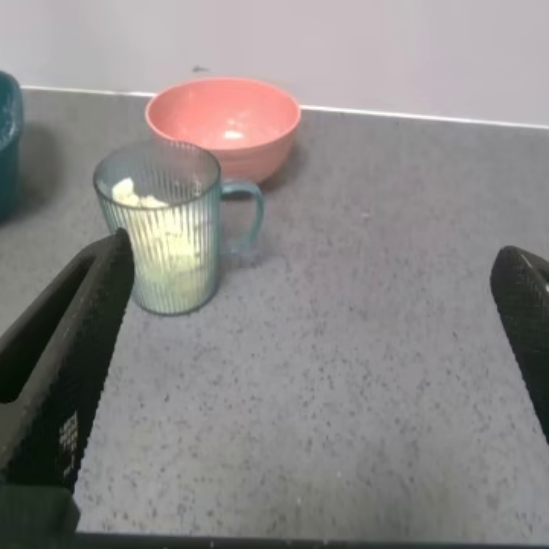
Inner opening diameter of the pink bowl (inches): 5.3
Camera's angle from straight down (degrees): 46
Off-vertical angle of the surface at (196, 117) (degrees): 28
